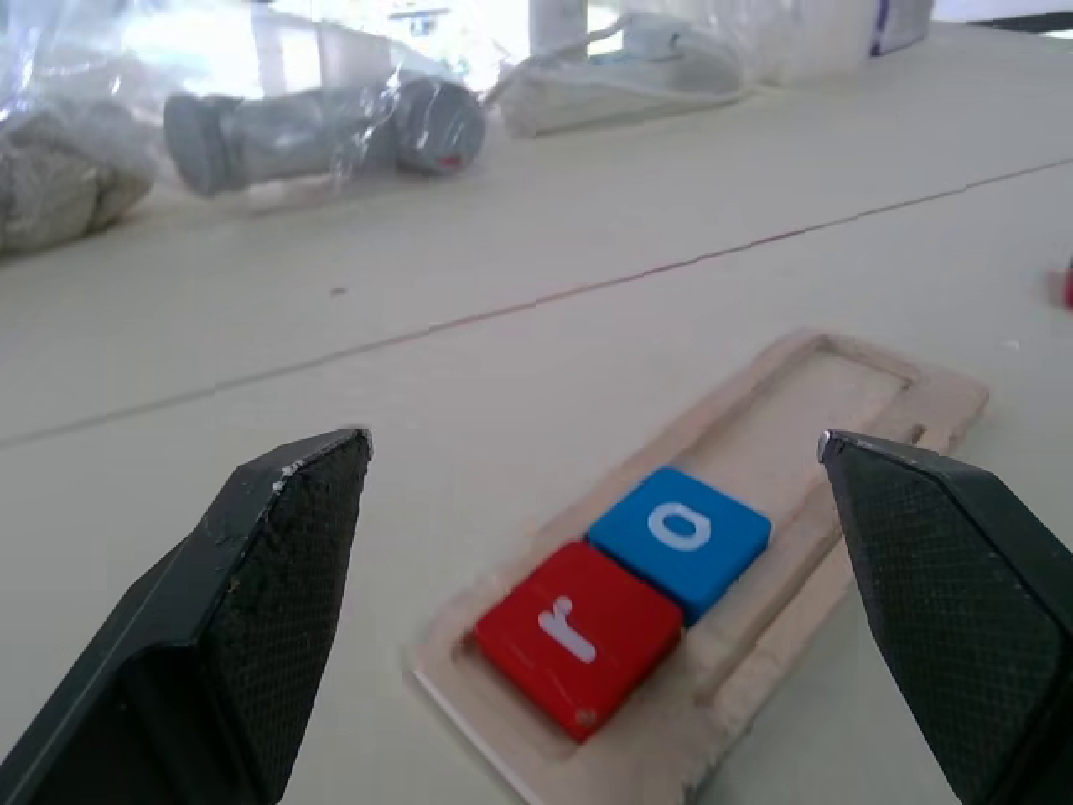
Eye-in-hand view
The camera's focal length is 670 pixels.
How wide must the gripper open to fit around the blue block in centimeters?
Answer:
3.0 cm
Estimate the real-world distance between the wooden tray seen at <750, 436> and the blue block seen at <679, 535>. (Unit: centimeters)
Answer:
4.3 cm
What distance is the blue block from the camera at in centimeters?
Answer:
14.5 cm
